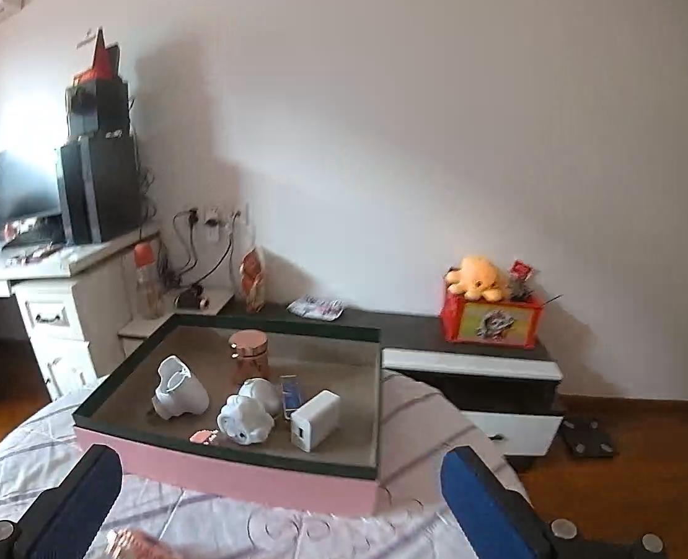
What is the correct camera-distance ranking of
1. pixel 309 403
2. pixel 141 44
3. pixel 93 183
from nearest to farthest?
pixel 309 403 → pixel 93 183 → pixel 141 44

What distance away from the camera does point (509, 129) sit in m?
1.20

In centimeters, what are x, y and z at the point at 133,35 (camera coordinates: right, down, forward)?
(-76.4, -103.7, 113.7)

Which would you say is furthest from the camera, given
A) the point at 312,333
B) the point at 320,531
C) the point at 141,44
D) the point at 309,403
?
the point at 141,44

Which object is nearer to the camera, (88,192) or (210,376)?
(210,376)

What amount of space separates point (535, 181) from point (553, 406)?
2.540ft

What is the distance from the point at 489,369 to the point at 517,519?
1108mm

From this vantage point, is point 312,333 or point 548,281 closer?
point 312,333

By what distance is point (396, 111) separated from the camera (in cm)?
121.6

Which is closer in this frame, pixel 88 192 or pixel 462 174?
pixel 88 192

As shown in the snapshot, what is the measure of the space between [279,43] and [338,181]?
55.3 centimetres

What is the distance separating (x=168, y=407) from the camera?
34.2cm

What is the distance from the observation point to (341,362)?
477 mm

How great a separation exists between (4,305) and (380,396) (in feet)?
7.68

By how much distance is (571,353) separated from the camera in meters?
1.42

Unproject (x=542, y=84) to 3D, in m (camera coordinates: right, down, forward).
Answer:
(0.747, -0.731, 1.132)

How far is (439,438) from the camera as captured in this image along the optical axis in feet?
1.17

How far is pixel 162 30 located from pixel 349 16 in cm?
70.2

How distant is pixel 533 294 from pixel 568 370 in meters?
0.42

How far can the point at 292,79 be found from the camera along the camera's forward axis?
119.9cm

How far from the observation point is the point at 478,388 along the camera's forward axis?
3.613ft

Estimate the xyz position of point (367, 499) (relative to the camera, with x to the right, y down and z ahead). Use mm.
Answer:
(24, 165, 257)

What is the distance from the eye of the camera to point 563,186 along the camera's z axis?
1235 mm
